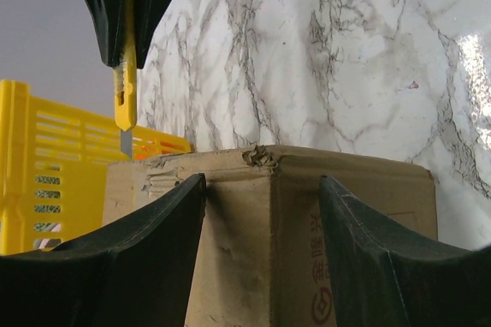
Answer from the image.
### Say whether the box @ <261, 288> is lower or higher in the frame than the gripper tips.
lower

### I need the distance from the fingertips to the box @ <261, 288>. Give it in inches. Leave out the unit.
1.7

